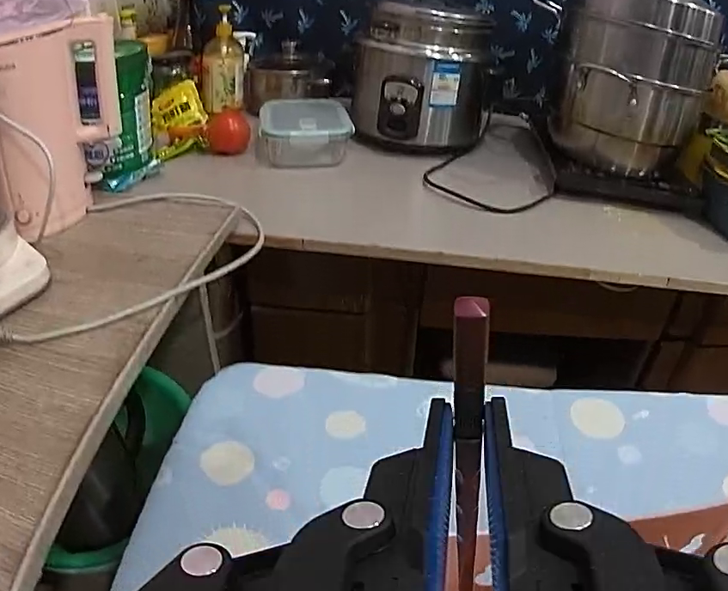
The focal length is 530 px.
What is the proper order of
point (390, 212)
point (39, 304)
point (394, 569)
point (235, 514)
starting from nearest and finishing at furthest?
1. point (394, 569)
2. point (235, 514)
3. point (39, 304)
4. point (390, 212)

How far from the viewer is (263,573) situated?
0.070 meters

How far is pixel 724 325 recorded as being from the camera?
769 millimetres

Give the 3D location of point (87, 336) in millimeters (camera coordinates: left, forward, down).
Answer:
(253, 432, 38)

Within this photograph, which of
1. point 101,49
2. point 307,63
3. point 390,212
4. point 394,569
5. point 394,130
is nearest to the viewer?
point 394,569

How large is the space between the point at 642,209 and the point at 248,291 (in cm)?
66.2

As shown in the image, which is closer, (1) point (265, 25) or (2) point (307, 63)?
(2) point (307, 63)

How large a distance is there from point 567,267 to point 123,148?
25.17 inches

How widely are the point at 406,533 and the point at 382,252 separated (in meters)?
0.572

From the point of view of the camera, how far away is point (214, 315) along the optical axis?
2.591ft

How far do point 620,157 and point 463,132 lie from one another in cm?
27.7

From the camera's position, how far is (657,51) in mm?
637

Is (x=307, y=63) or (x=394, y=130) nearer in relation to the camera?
(x=394, y=130)

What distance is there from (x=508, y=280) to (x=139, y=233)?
0.502 meters

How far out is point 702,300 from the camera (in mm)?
769

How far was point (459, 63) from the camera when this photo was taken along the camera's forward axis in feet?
2.611

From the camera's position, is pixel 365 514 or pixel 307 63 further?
pixel 307 63

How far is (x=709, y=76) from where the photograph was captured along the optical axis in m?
0.663

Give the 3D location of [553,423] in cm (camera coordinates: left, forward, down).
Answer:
(-16.8, 44.8, 11.8)

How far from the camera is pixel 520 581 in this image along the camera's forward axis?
2.45 inches

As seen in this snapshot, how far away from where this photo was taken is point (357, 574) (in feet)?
0.223

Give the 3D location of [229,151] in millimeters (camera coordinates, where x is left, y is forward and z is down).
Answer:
(232, 850, -236)

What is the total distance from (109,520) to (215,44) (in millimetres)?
826
